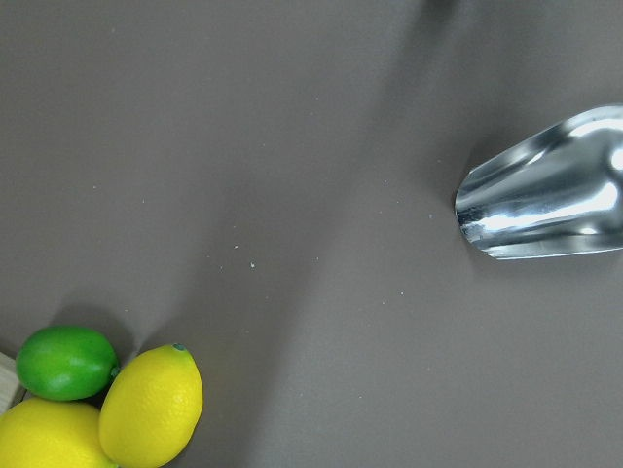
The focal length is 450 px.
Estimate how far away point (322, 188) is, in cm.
34.9
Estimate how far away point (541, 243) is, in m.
0.328
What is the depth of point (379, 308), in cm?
34.7
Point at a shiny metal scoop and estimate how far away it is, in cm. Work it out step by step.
Location: (546, 199)
Opposite edges: (537, 134), (544, 256)
Apparent size = sqrt((544 - 537)^2 + (256 - 134)^2) = 122 px
Real size: about 8.9 cm
Depth = focal length * real size / apparent size = 450 * 8.9 / 122 = 32.8 cm
